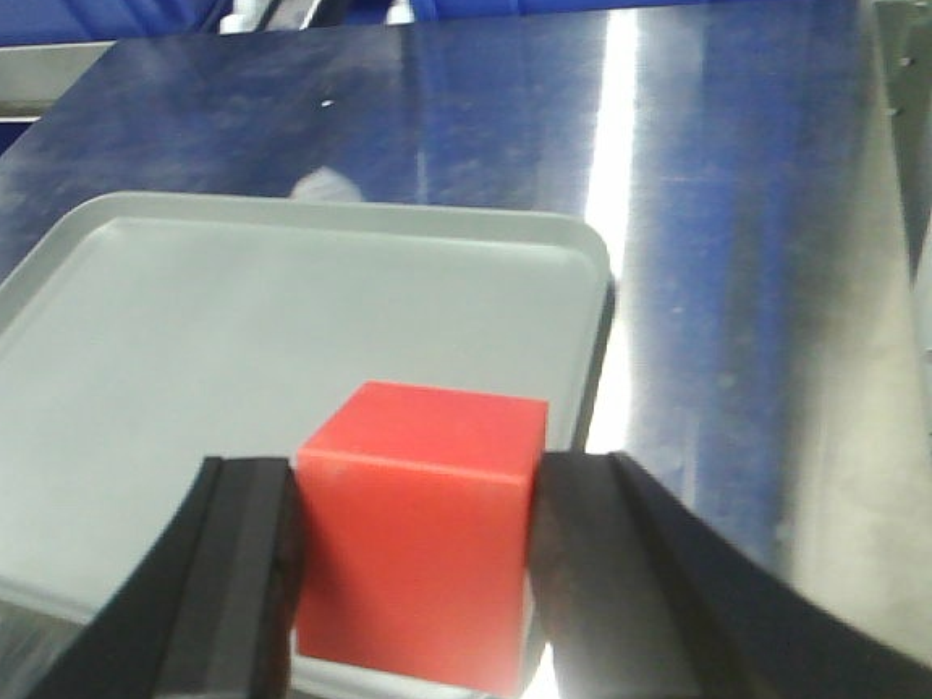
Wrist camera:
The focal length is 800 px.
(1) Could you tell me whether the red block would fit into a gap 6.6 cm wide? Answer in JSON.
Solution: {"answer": true}
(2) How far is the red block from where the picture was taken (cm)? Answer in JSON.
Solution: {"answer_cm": 10.6}
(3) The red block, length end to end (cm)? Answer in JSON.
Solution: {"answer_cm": 4.4}
